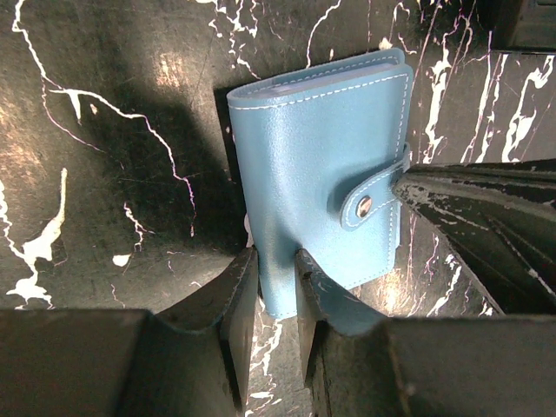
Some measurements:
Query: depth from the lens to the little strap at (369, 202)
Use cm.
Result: Approximately 14.5cm.
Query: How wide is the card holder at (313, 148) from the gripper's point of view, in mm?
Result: Approximately 68mm.
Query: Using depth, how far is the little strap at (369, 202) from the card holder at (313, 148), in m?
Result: Approximately 0.039m.
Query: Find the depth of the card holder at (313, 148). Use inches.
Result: Approximately 4.9in.
